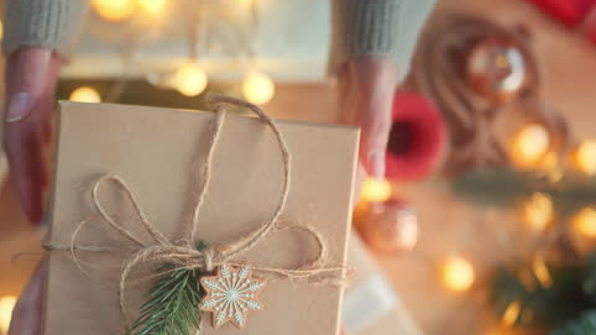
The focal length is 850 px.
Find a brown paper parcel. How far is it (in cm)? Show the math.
Location: (223, 219)
Opposite edges: (57, 162), (336, 325)
Span in pixels = √((336 − 57)² + (325 − 162)²) = 323 px
True span ≈ 21.9 cm
Depth = focal length × true span ÷ span in pixels = 850 × 21.9 ÷ 323 = 57.6 cm
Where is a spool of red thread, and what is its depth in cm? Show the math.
Location: (414, 137)
Opposite edges: (409, 179), (418, 93)
Span in pixels = √((418 − 409)² + (179 − 93)²) = 86 px
True span ≈ 8.8 cm
Depth = focal length × true span ÷ span in pixels = 850 × 8.8 ÷ 86 = 87.0 cm
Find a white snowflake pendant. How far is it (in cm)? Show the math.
Location: (231, 294)
Opposite edges: (213, 325), (251, 268)
Span in pixels = √((251 − 213)² + (325 − 268)²) = 69 px
True span ≈ 4.6 cm
Depth = focal length × true span ÷ span in pixels = 850 × 4.6 ÷ 69 = 56.7 cm
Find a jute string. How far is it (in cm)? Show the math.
Location: (188, 240)
Opposite edges: (45, 247), (317, 230)
Span in pixels = √((317 − 45)² + (247 − 230)²) = 273 px
True span ≈ 18.2 cm
Depth = focal length × true span ÷ span in pixels = 850 × 18.2 ÷ 273 = 56.7 cm
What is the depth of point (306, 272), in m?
0.573
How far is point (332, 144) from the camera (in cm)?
57.4
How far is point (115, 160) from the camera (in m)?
0.572
